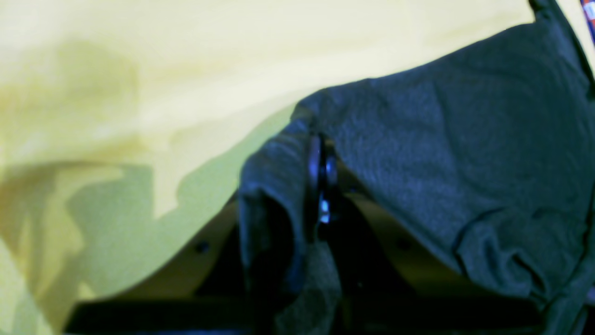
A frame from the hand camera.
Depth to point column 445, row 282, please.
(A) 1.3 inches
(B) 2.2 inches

(B)

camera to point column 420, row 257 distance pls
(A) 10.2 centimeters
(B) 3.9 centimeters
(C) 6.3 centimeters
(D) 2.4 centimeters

(C)

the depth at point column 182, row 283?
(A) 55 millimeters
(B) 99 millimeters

(A)

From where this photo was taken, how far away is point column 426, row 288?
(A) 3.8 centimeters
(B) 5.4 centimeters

(B)

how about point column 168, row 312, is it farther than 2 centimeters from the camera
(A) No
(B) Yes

(B)

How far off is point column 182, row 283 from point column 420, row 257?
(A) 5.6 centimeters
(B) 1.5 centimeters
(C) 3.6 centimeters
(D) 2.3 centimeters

(A)

